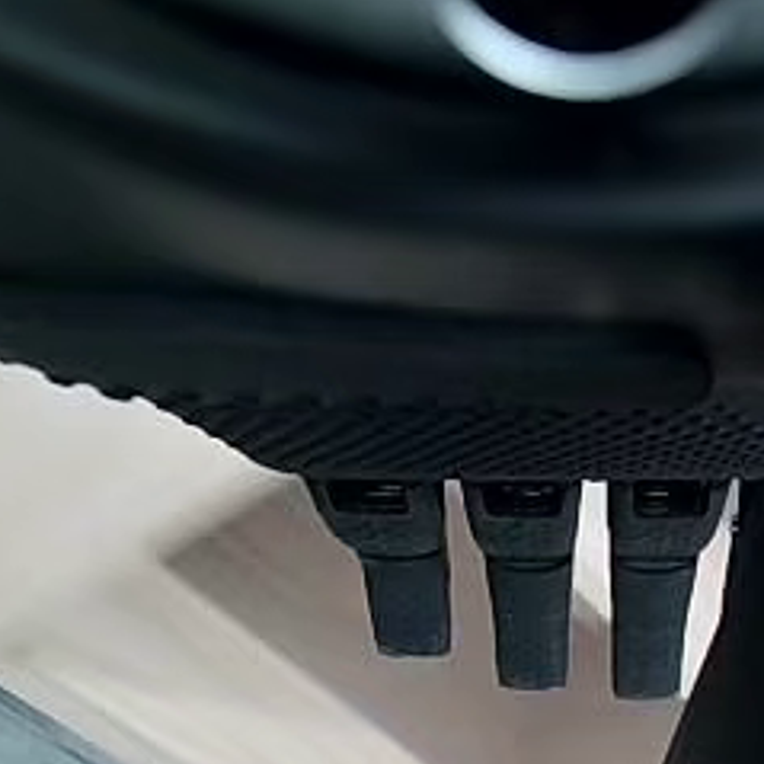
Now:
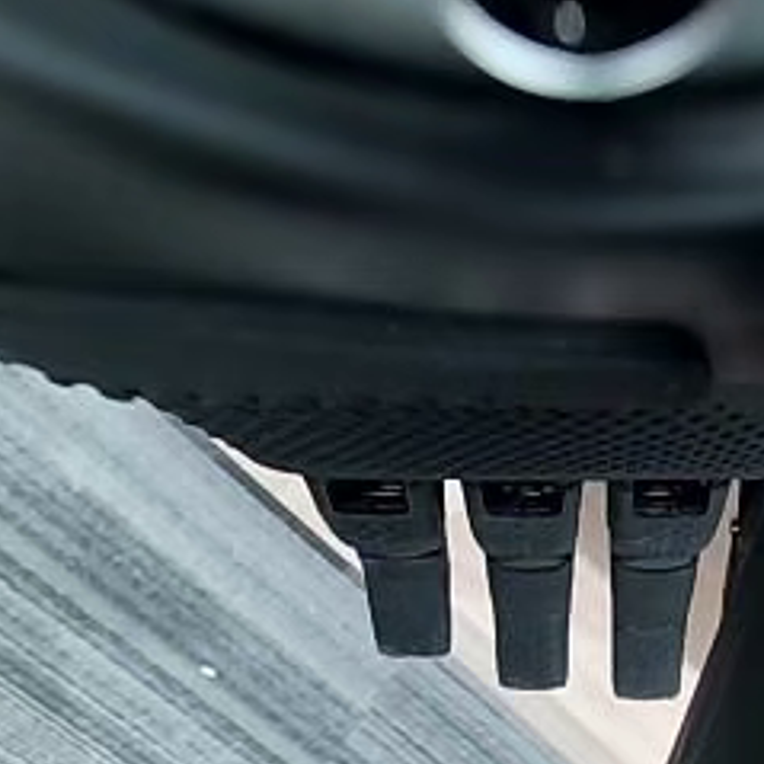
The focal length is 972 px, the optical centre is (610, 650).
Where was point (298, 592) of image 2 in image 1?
out of view
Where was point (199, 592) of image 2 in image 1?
out of view
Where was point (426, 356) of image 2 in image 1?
on the gripper
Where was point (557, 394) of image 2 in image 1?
on the gripper
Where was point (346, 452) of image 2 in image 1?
on the gripper
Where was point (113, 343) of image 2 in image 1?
on the gripper
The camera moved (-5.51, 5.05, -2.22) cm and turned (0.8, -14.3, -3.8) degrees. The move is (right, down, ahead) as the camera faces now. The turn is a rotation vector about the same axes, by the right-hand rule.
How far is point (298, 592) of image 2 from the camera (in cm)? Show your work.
Match in image 1: out of view, so can't triangulate
Estimated depth ≈ 69.7 cm
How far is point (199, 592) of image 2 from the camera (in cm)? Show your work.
Match in image 1: out of view, so can't triangulate
Estimated depth ≈ 65.6 cm
